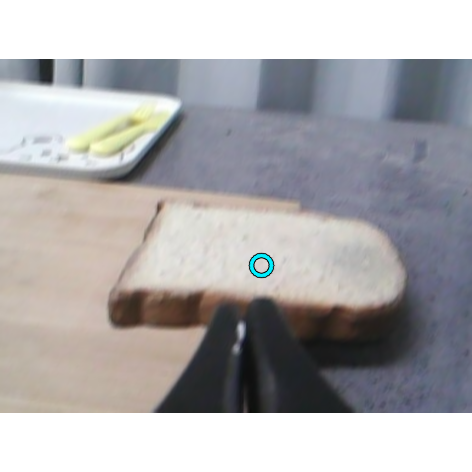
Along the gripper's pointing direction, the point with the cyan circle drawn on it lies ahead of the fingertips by 170 millimetres.
